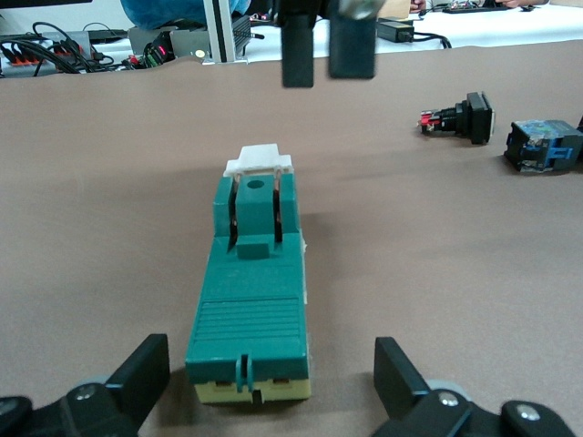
Estimate the camera's range to the point at (x=256, y=291). [inches] No need to be exact.
=> 6 inches
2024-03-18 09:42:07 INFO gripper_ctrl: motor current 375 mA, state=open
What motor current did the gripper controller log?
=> The gripper controller logged a motor current of 375 mA.
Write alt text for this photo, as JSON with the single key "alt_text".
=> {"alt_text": "A teal plastic part with a white end and a pale yellow base lies on a brown tabletop, with small dark components to the right and cables behind."}
What's the depth to the spot at pixel (x=526, y=320) in inches? No need to be exact.
=> 6 inches
please estimate depth for the spot at pixel (x=232, y=271)
[inches] No need to be exact.
=> 6 inches
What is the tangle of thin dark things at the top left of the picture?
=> It is a bundle of black cables.
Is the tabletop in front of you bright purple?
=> No, it's brown.
